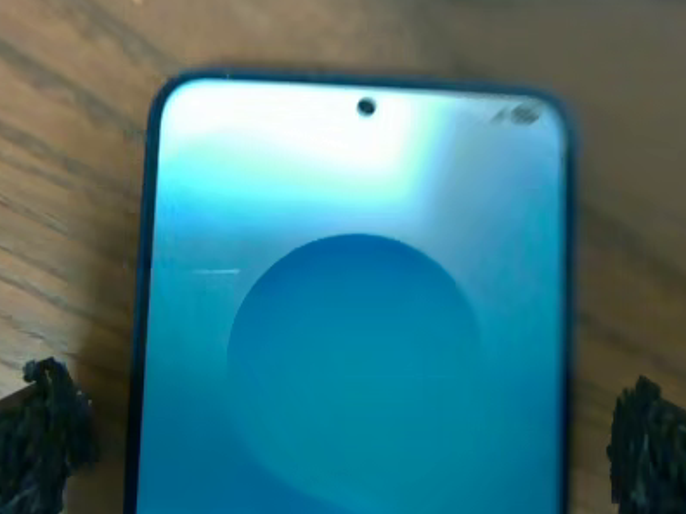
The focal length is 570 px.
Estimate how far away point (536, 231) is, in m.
0.101
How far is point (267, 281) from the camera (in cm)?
9.8
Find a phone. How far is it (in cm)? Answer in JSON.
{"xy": [354, 343], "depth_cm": 9.8}
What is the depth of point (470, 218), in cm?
10.1
